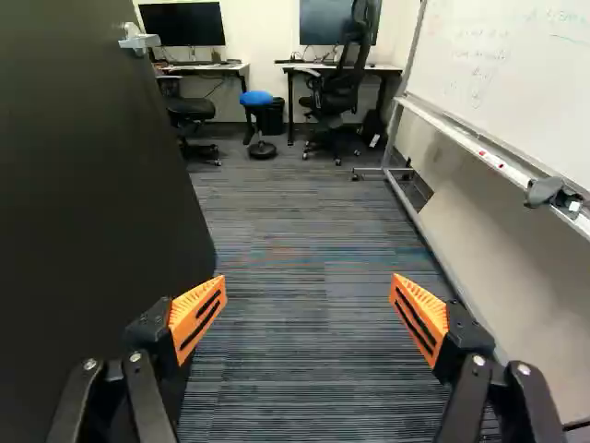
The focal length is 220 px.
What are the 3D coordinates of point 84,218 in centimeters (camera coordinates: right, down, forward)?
(-41.7, -2.5, 41.1)

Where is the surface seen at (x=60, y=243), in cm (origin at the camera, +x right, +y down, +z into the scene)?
(-41.0, 2.0, 36.1)

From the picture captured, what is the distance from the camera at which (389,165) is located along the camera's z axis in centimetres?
222.7

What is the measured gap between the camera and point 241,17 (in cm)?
229.9

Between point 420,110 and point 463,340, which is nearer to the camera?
point 463,340

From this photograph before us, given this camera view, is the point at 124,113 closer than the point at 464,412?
No

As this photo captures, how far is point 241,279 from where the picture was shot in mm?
1198

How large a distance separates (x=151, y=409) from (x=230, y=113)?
11.336ft

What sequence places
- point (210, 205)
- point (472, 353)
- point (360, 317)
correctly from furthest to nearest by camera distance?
1. point (210, 205)
2. point (360, 317)
3. point (472, 353)

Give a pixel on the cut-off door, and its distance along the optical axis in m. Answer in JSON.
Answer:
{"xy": [83, 203], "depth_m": 0.409}

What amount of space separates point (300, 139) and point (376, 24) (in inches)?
52.83

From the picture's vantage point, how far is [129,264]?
53.9 cm

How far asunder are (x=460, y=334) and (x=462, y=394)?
3.6cm

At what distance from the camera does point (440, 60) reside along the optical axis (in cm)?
114.6

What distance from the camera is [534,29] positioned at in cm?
64.4

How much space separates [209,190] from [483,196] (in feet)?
6.14

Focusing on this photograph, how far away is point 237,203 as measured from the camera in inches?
68.28

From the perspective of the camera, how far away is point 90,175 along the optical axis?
1.396 feet
